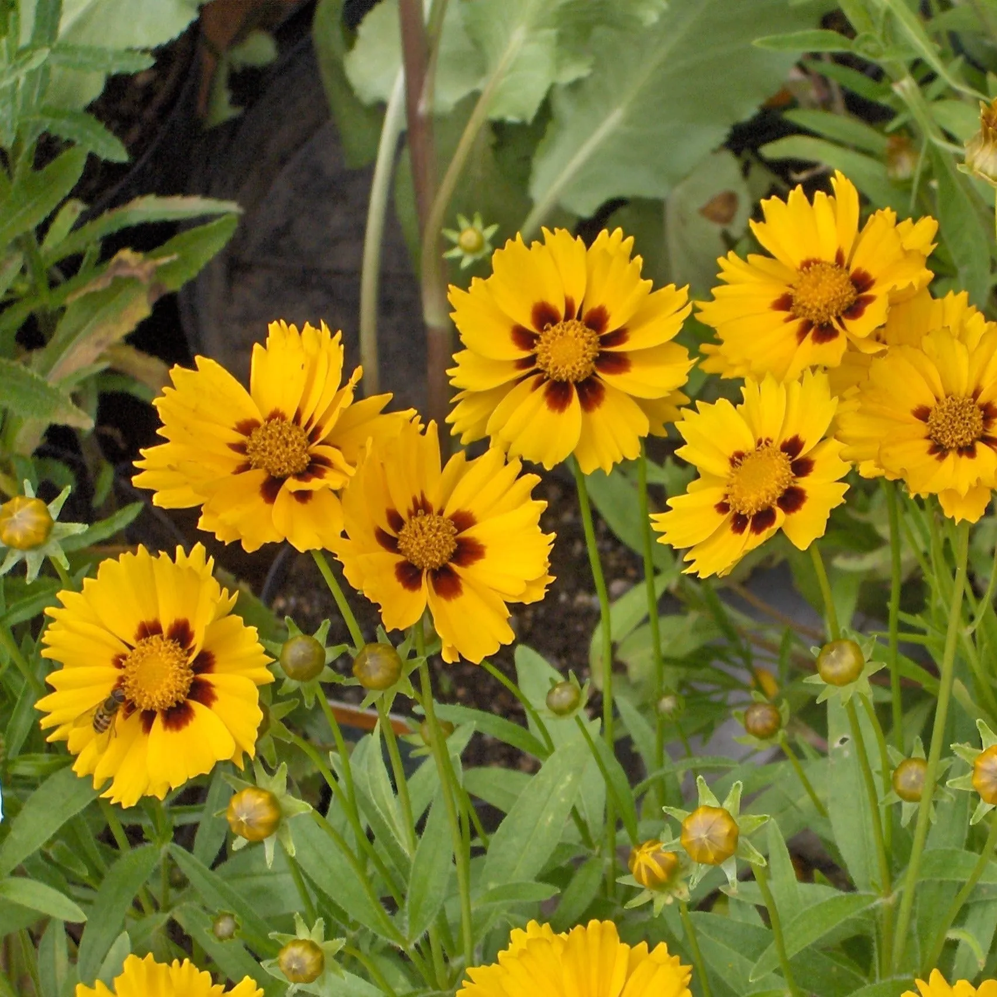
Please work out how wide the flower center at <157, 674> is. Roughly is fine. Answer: approximately 14 mm
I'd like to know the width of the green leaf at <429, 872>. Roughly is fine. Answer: approximately 8 mm
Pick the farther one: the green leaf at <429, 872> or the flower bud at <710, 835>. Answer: the green leaf
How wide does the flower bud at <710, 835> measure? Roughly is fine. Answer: approximately 11 mm
